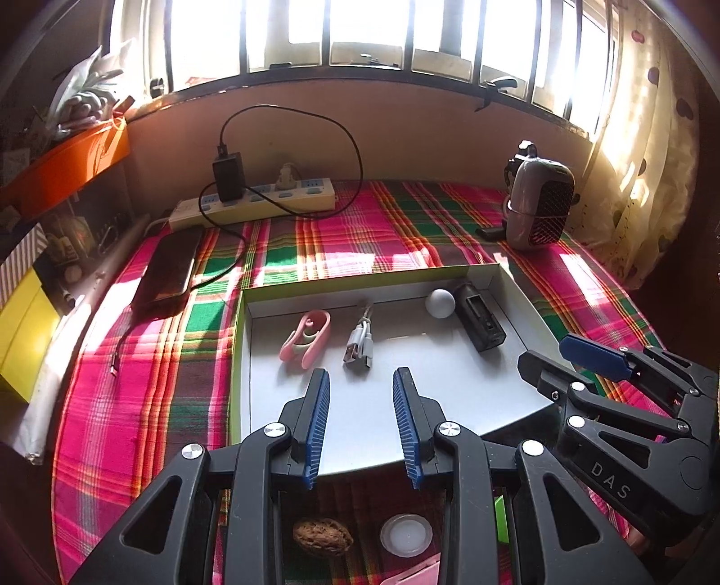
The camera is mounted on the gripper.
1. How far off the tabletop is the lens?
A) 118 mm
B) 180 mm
B
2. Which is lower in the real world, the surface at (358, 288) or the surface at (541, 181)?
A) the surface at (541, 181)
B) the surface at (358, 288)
B
